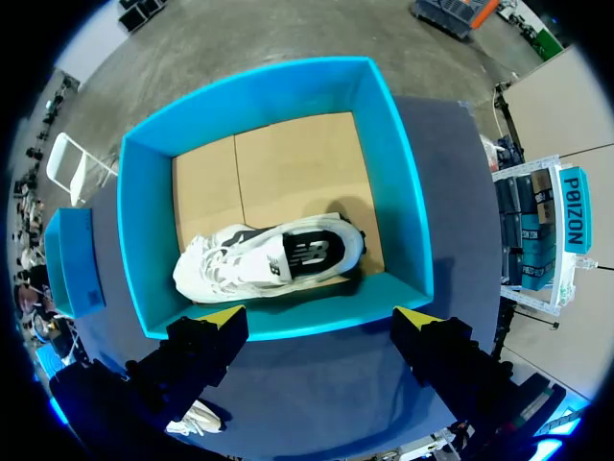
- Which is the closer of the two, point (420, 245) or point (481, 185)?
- Point (420, 245)
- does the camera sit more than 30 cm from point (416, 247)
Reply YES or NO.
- NO
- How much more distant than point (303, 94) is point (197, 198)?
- 6.6 cm
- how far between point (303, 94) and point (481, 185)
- 39.6 cm
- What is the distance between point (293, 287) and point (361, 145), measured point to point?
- 24.9 cm
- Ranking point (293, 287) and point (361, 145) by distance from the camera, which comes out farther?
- Point (361, 145)
